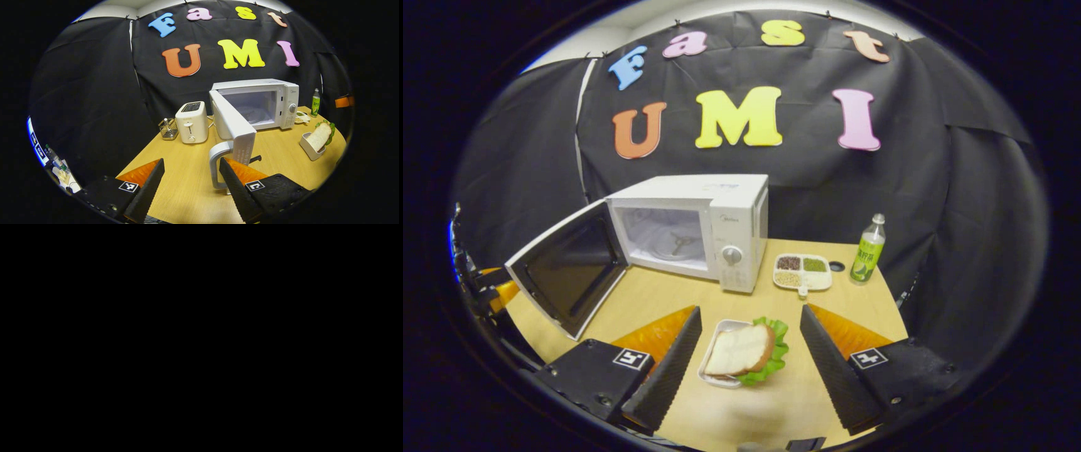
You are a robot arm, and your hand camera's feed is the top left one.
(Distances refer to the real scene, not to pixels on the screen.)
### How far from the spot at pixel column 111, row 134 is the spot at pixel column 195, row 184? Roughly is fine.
65 cm

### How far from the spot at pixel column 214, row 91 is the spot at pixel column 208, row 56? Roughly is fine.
50 cm

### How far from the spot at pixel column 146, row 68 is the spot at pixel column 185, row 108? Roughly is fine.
54 cm

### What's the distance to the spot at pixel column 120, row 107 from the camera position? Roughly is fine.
62 cm

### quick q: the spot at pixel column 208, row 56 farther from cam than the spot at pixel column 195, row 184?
Yes

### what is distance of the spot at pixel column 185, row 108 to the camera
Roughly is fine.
52 cm

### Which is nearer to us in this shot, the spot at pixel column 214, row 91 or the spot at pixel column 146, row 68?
The spot at pixel column 214, row 91

